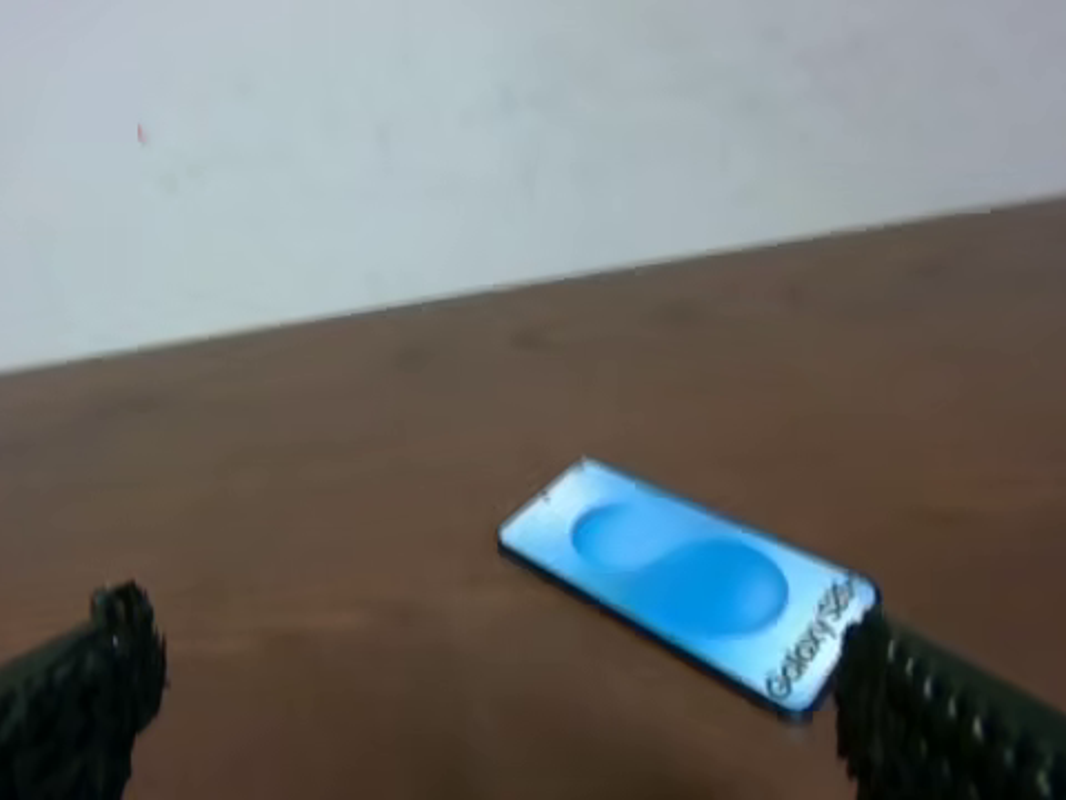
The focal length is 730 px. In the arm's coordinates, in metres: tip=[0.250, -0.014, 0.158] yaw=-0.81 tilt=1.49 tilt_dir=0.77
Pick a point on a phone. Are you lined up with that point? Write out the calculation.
Phone: pixel (685, 581)
Where the gripper would land if lowered straight down: below the picture
Gap right in the picture ≈ 0.060 m
Gap up in the picture ≈ 0.160 m
Picture right, in the arm's axes = (cos(yaw), sin(yaw)) = (cos(-0.81), sin(-0.81)) = (0.689, -0.724)
Picture up, in the arm's axes = (-sin(yaw), cos(yaw)) = (0.724, 0.689)
Move = gap right × picture right + gap up × picture up = 0.060 × (0.689, -0.724) + 0.160 × (0.724, 0.689) = (0.157, 0.067) m
Target = tip + move = (0.250, -0.014) + (0.157, 0.067) = (0.407, 0.053) m
Length of the move = √(0.157² + 0.067²) = 0.171 m
Lined up (within 0.02 m)? 0.171 ≥ 0.02, so no
